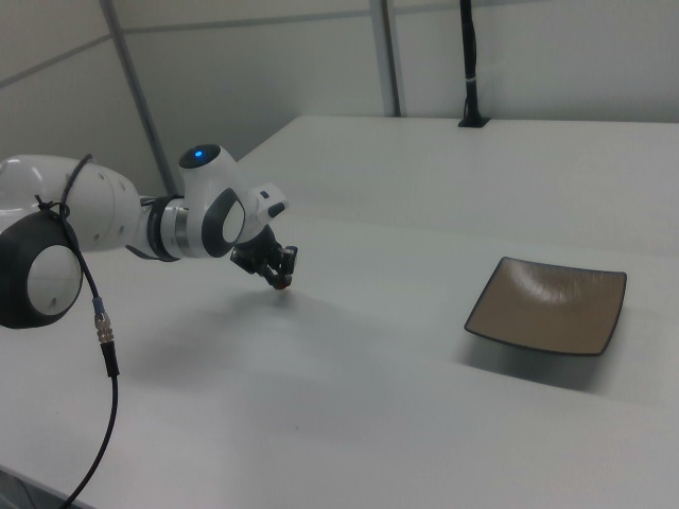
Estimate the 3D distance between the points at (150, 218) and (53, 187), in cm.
31.4
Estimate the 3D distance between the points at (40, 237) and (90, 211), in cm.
11.8
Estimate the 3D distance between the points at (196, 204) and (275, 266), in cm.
26.7
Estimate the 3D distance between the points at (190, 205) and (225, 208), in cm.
5.3
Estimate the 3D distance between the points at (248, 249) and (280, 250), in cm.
6.8
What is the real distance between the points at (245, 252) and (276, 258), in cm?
6.8
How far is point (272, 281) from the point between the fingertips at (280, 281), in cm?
1.7
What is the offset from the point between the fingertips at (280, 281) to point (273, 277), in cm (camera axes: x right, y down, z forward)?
-1.5, -0.8, 0.5
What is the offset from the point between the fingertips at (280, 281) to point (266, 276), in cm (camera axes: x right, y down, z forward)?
-2.5, -1.1, -2.1
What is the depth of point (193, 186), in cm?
98.8
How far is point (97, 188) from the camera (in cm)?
74.0
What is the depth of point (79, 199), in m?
0.714
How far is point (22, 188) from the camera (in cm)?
67.3
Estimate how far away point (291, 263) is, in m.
1.197
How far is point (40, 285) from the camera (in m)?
0.603
